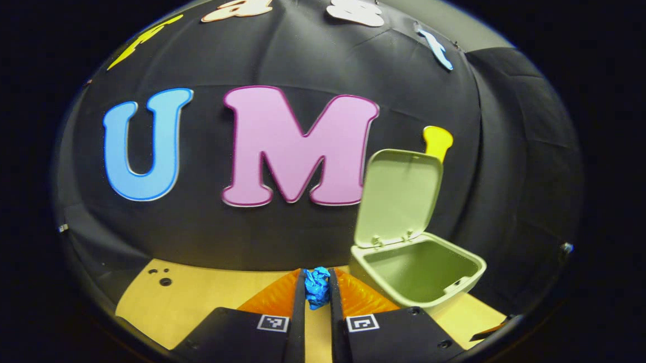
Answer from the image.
Query: So how far is the surface at <346, 98> from the surface at <215, 198>, in mm? Digits only.
Result: 408
Query: Determine whether the surface at <308, 230> is located at a distance greater than 300 millimeters from the camera. Answer yes or no.
Result: yes
Query: Between the surface at <463, 170> and the surface at <308, 230>, how far is it, in mm? Digits only.
Result: 610
Query: Distance of the surface at <289, 92> from the lens, in mm? Digits only.
Result: 344
Query: How far away does the surface at <215, 198> sit from the point where this was shot, in mm? Digits only.
Result: 364
Query: How much farther away does the surface at <463, 170> sit than the surface at <274, 137>, in mm? Digits only.
Result: 158
Query: Guess how far the surface at <163, 161> is from the lens. (in mm) Digits only.
Result: 294
